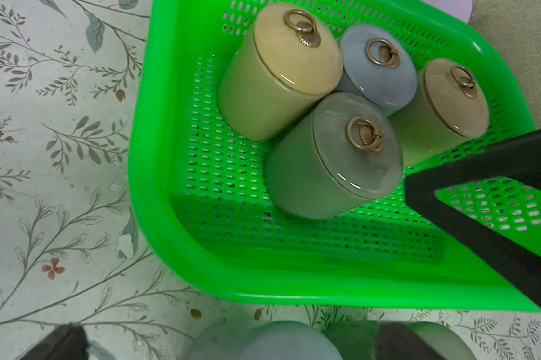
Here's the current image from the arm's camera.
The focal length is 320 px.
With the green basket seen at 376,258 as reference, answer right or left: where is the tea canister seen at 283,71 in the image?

left

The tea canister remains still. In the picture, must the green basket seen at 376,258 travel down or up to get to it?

up

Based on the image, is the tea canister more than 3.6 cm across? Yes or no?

yes

